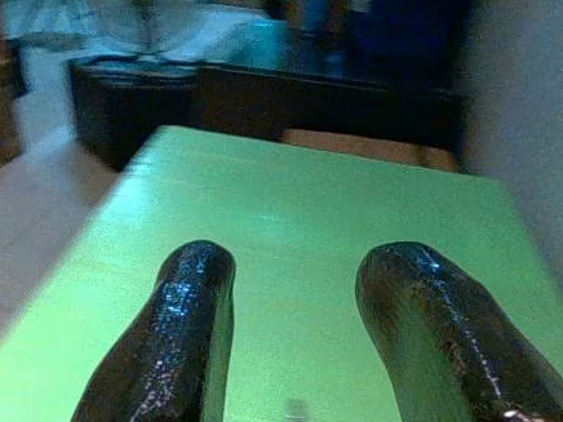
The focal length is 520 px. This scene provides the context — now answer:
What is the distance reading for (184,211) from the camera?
20.89 inches

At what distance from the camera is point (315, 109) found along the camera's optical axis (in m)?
0.969

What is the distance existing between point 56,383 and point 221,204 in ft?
0.854

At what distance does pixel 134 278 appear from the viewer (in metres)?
0.437

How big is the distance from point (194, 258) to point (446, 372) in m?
0.044

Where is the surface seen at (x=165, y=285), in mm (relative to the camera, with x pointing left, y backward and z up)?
(18, -78, -11)

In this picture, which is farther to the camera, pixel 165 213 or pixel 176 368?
pixel 165 213

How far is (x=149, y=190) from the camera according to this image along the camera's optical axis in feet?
1.830

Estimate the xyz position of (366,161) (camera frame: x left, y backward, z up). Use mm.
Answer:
(-114, -703, 65)

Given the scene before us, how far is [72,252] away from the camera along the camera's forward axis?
453 millimetres

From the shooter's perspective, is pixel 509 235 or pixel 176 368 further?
pixel 509 235

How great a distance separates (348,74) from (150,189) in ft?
1.793

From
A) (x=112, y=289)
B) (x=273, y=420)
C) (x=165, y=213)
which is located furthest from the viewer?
(x=165, y=213)

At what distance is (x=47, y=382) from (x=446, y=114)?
81.1cm

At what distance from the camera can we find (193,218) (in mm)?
521

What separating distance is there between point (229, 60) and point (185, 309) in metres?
0.964

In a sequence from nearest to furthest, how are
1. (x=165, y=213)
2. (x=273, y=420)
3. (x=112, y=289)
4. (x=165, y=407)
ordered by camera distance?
(x=165, y=407) → (x=273, y=420) → (x=112, y=289) → (x=165, y=213)

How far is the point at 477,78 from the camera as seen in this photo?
918 millimetres

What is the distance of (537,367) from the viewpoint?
65 millimetres

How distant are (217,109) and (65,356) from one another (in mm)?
706

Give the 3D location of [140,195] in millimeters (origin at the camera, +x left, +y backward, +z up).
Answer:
(150, -545, 16)

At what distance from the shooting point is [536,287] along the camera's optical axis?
0.490 metres

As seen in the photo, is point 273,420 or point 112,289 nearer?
point 273,420
